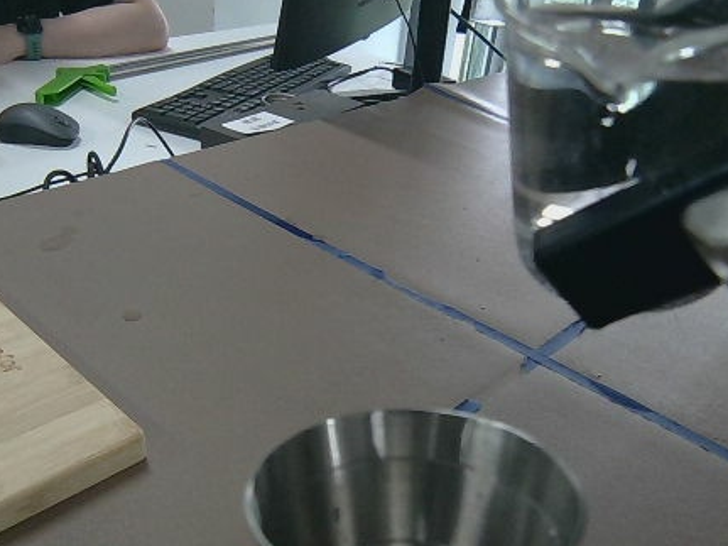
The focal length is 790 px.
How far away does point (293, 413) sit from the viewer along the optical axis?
1.416ft

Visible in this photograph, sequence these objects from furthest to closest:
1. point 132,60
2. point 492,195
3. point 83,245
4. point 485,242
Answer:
point 132,60 > point 492,195 > point 485,242 > point 83,245

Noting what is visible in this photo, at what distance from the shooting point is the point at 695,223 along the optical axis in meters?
0.117

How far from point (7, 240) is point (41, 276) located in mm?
61

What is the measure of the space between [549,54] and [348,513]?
82 mm

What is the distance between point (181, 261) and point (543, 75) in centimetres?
46.7

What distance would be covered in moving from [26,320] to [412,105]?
0.582 metres

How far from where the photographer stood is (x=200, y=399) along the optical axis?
1.421 ft

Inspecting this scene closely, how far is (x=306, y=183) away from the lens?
0.712m

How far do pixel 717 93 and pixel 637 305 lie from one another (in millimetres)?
36

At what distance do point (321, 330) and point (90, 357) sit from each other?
14.3cm

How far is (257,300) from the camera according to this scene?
53.1cm

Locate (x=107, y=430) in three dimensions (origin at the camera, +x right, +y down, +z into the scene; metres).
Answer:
(-0.126, 0.077, 0.377)

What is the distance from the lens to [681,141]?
0.402 feet

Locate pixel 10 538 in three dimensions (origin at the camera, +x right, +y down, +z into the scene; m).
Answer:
(-0.155, 0.116, 0.335)

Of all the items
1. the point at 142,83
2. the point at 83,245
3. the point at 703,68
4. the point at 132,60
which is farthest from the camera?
the point at 132,60

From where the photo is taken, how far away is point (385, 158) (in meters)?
0.787

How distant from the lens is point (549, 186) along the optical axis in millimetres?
137

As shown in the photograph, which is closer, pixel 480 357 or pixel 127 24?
pixel 480 357

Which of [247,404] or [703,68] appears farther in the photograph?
[247,404]

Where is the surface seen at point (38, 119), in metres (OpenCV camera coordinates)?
(-0.411, -0.194, 0.993)

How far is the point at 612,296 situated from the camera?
13.5cm

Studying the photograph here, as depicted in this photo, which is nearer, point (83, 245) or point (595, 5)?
point (595, 5)
